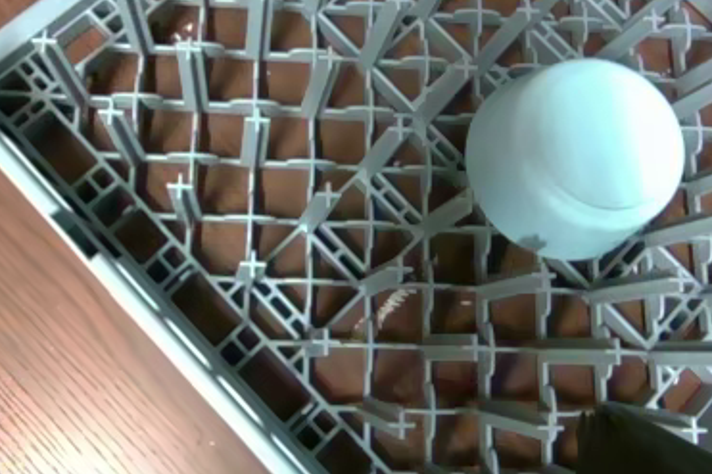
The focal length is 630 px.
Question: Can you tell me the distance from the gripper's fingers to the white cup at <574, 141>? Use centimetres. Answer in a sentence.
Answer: Distance from the claw tips to the white cup at <574, 141> is estimated at 29.4 centimetres.

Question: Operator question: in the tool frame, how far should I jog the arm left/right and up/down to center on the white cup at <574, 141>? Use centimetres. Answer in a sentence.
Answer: The sideways and vertical offset from the gripper's axis to the white cup at <574, 141> is 16.0 centimetres right and 3.2 centimetres down.

